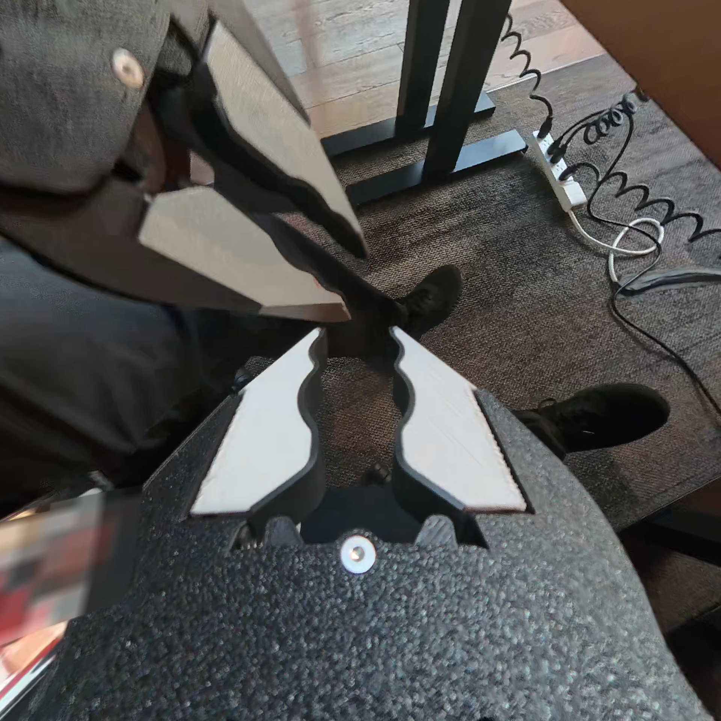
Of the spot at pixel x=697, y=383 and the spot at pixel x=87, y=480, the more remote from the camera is the spot at pixel x=697, y=383.
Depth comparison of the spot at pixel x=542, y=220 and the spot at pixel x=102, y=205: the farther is the spot at pixel x=542, y=220.
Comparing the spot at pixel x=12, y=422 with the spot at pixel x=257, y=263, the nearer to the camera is the spot at pixel x=257, y=263.
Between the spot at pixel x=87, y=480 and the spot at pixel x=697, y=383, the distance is 1.168 m.
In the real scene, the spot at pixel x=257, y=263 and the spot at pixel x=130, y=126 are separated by 0.044 m, point to point.
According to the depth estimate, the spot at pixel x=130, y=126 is 0.071 m from the camera.
